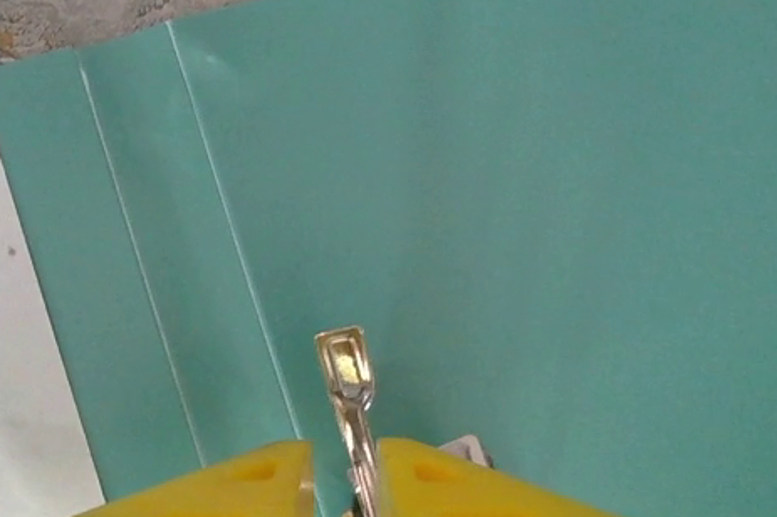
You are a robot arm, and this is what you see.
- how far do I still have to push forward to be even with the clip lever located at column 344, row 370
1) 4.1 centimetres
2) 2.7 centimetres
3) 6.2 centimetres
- 1) 4.1 centimetres
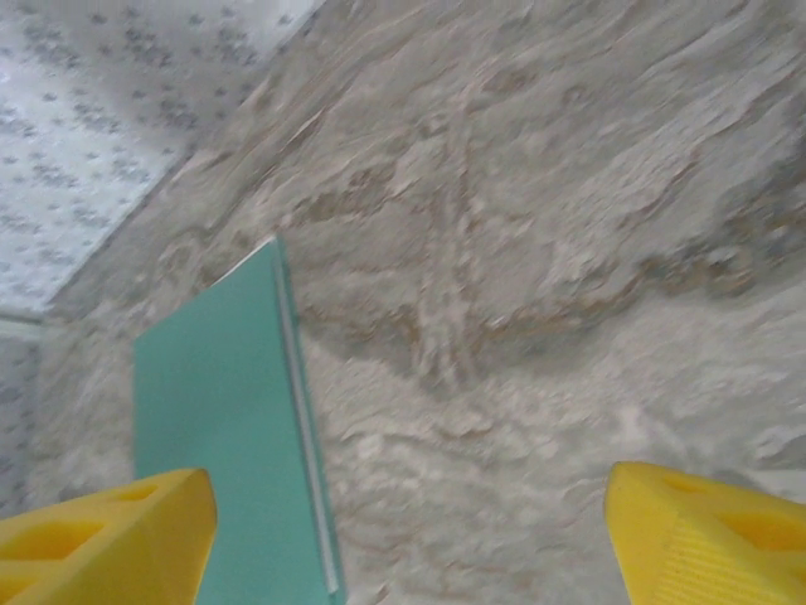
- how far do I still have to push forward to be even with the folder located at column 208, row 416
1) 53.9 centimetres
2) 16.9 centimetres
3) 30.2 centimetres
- 3) 30.2 centimetres
